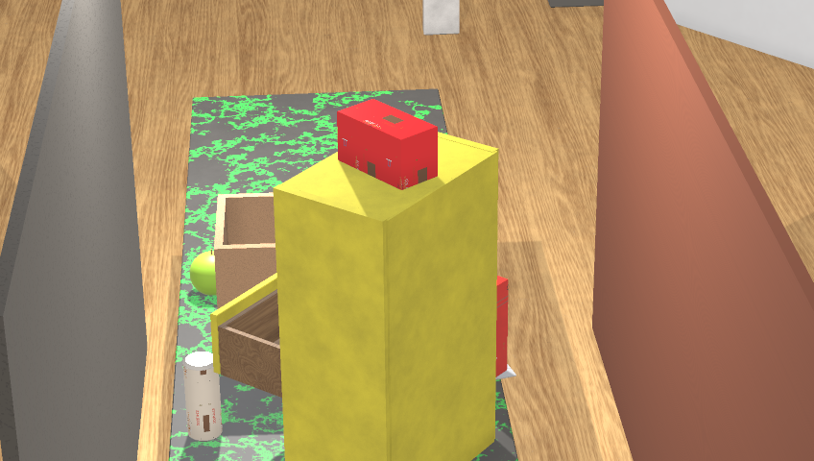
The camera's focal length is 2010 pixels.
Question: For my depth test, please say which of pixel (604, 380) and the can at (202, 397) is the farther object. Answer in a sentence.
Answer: Comparing how far pixel (604, 380) and the can at (202, 397) are from the camera, the farther is pixel (604, 380).

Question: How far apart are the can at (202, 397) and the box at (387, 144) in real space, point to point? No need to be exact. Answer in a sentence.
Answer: The estimated distance from the box at (387, 144) to the can at (202, 397) is 56 centimetres.

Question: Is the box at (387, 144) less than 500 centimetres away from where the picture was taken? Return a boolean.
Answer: true

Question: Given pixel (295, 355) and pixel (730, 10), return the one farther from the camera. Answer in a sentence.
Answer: Of pixel (295, 355) and pixel (730, 10), the more distant from the viewpoint is pixel (730, 10).

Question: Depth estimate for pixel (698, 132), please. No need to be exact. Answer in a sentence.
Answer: From where the picture was taken, pixel (698, 132) is about 335 centimetres away.

